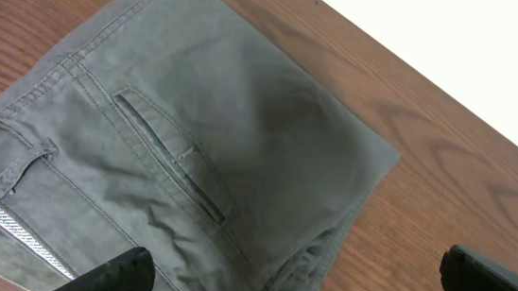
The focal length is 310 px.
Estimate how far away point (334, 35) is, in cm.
41.7
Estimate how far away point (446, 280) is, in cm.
9.4
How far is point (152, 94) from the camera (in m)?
0.245
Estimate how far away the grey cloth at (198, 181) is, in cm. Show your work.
Physical size ≈ 29.1 cm
Edges: (48, 53), (319, 284)
Apparent size = sqrt((319 - 48)^2 + (284 - 53)^2) = 356 px
Distance from the camera = focal length * physical size / apparent size = 310 * 29.1 / 356 = 25.3 cm
